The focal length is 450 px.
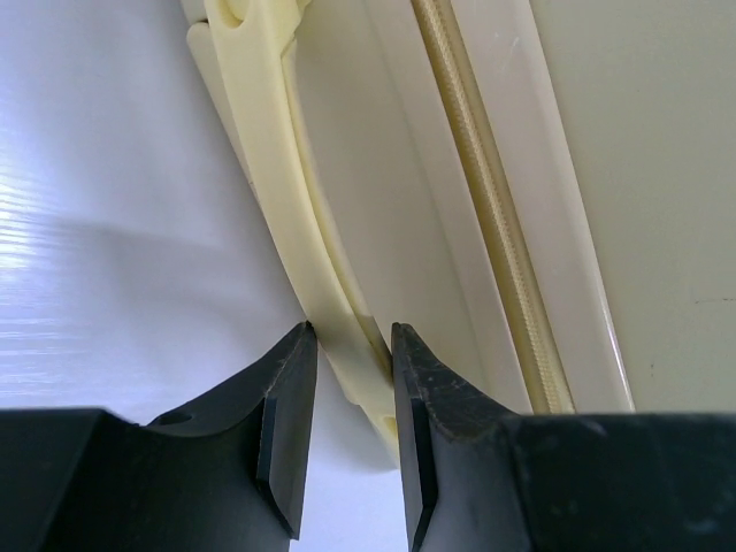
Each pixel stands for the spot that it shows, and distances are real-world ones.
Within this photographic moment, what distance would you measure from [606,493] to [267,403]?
0.209ft

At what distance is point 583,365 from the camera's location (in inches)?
6.40

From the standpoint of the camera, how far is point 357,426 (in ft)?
0.80

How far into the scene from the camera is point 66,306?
5.60 inches

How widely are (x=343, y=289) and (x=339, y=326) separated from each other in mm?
13

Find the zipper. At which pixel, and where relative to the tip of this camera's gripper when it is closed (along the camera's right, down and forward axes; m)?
[483, 196], offset (0.045, -0.047, 0.009)

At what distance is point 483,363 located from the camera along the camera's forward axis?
0.595 ft

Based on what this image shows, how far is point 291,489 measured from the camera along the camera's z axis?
0.10m

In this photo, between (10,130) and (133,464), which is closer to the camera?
(133,464)

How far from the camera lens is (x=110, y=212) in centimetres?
15.7

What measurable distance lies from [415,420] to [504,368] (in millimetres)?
115

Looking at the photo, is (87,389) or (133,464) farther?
(87,389)

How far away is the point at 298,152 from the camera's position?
12.2cm

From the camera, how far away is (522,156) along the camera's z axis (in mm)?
150

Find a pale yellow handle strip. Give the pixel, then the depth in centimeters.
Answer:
[300,242], 13.1 centimeters

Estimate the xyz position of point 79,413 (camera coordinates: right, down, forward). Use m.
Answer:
(-0.022, 0.010, 0.034)

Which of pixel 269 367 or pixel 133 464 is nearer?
pixel 133 464

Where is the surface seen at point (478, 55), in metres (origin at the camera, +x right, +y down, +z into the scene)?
(0.035, -0.073, 0.144)

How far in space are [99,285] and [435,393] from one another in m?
0.12
